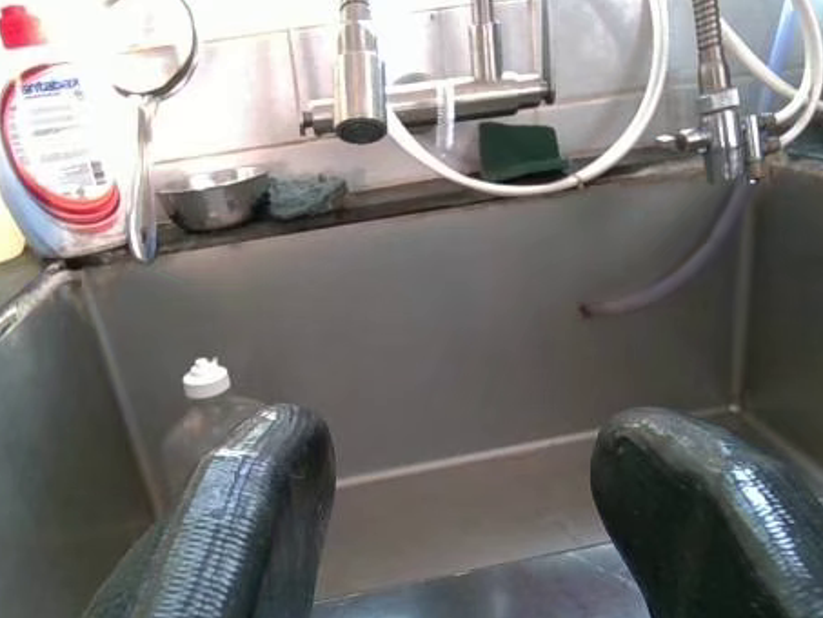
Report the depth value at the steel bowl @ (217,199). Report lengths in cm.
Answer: 51.7 centimeters
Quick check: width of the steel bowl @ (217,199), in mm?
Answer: 69 millimeters
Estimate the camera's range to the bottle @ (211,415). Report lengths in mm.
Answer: 464 millimeters
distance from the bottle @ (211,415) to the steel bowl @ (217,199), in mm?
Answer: 159 millimeters
